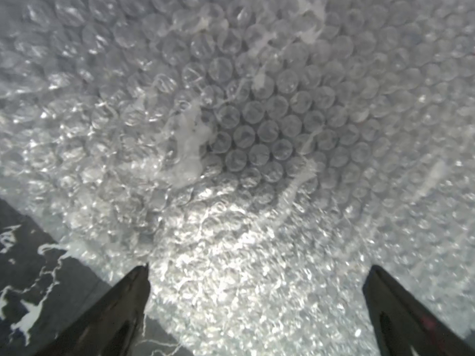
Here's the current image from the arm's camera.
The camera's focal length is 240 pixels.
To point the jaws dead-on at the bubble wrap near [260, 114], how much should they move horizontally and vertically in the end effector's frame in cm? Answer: Right by 0.1 cm / up by 5.1 cm.
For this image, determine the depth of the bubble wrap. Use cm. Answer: Approx. 10.8 cm.
